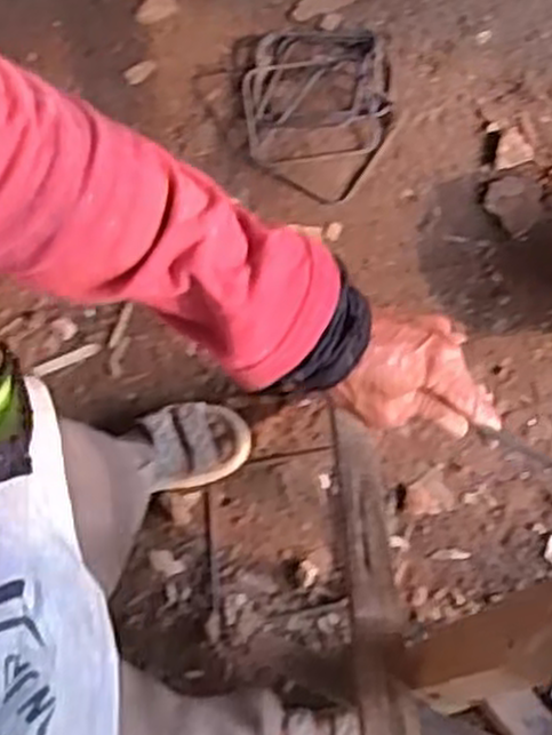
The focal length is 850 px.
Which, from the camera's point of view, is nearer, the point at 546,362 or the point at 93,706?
the point at 93,706

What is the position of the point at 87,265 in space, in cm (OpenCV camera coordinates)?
(-8.9, -5.1, 42.8)

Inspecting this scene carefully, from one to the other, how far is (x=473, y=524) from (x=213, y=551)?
395mm

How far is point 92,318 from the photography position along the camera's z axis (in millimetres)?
1571

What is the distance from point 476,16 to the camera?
4.982ft

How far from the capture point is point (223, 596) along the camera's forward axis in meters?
1.39

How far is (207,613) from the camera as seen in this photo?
138.2 centimetres

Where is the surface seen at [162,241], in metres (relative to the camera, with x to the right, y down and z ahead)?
(-0.054, -0.063, 0.425)

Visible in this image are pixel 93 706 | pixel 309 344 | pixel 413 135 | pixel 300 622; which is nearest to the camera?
pixel 309 344

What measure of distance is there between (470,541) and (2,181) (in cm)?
108.6

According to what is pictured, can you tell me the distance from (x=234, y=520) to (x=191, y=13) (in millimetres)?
1012

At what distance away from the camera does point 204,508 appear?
1437mm

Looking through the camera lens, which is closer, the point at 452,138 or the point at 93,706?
the point at 93,706

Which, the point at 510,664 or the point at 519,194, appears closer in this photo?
the point at 510,664

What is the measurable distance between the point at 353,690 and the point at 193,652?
43.2 centimetres

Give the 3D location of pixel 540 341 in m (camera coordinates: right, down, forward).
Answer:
(0.431, -0.042, 1.378)

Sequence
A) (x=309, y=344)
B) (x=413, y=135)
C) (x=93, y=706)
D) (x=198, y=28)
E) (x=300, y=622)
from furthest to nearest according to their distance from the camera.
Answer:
(x=198, y=28) → (x=413, y=135) → (x=300, y=622) → (x=93, y=706) → (x=309, y=344)

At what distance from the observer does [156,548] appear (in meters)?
1.43

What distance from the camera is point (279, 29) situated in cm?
163.1

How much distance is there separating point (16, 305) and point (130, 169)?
126.8 centimetres

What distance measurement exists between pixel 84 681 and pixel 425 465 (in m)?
0.93

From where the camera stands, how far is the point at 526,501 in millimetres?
1330

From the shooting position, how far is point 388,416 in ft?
1.65
